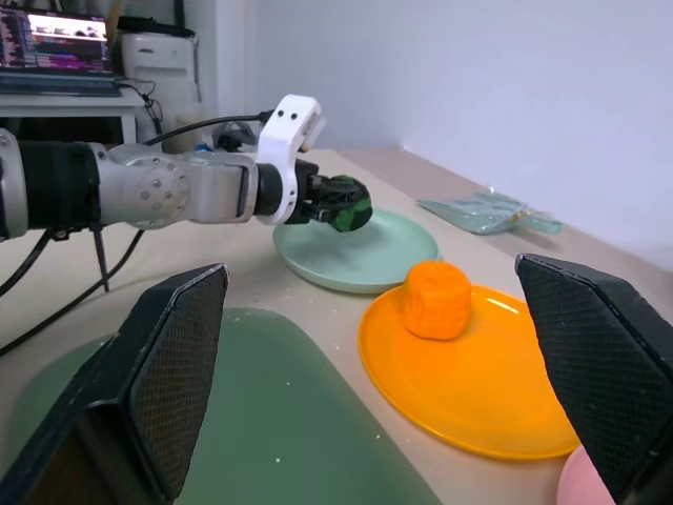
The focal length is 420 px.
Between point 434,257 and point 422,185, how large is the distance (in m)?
0.284

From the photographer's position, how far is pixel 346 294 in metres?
0.420

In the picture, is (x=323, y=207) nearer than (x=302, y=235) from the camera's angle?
Yes

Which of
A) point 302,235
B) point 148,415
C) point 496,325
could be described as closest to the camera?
point 148,415

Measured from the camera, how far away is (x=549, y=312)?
0.086m

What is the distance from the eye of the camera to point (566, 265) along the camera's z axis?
0.085 meters

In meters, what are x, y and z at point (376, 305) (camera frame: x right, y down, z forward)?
(0.042, 0.050, 0.386)

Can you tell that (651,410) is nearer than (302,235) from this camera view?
Yes

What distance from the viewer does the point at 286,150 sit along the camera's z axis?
370 mm

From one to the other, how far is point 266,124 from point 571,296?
34.6 centimetres

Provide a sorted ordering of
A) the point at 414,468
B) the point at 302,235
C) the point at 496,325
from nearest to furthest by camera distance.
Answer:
the point at 414,468, the point at 496,325, the point at 302,235

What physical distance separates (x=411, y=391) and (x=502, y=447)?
70mm

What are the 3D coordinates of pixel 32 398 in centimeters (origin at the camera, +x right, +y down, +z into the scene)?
(-19.9, 9.7, 27.2)

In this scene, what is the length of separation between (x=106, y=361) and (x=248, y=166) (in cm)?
30.2

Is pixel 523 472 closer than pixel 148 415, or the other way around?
pixel 148 415

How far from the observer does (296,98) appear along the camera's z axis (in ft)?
1.267

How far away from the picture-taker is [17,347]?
312 millimetres

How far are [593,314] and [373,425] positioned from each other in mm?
237

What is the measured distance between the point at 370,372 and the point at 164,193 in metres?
0.202

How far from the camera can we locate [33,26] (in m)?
1.297

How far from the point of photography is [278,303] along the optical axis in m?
0.395

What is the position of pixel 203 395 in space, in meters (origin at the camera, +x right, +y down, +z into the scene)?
(-0.025, 0.028, 0.081)

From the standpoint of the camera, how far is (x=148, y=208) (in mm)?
299
